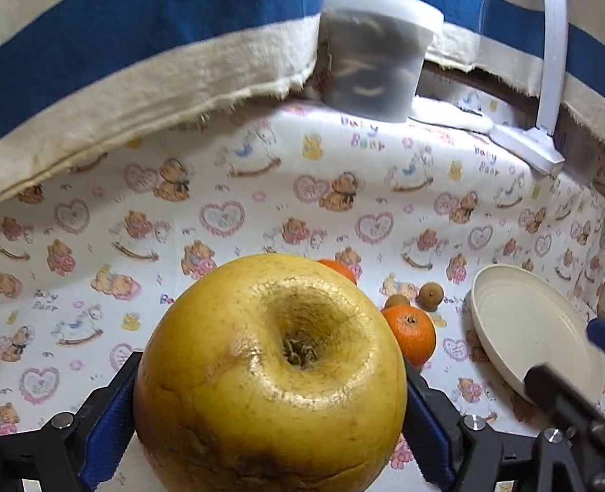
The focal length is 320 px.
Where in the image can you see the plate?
(534, 327)

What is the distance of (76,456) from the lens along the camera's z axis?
0.05 meters

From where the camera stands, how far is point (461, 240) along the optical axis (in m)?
0.30

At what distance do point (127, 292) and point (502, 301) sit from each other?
0.37 metres

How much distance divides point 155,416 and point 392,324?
0.18 metres

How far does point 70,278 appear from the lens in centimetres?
22.7

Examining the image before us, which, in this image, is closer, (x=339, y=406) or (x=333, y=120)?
(x=339, y=406)

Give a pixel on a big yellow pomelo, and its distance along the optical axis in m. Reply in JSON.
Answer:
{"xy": [270, 388], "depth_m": 0.059}

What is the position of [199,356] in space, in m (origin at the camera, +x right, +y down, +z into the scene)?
(-0.022, 0.024, 0.062)

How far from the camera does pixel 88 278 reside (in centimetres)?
23.3

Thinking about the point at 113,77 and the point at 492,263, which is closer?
the point at 113,77

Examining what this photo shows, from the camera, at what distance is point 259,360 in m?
0.06

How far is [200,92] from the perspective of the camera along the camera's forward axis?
0.16m

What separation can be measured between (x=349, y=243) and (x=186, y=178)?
150mm

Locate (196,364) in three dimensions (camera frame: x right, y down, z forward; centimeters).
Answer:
(-2.2, 2.5, 6.1)

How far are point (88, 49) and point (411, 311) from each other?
0.27m

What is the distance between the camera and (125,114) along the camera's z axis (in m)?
0.15

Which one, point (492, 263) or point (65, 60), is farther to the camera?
point (492, 263)

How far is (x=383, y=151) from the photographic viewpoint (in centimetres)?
23.4
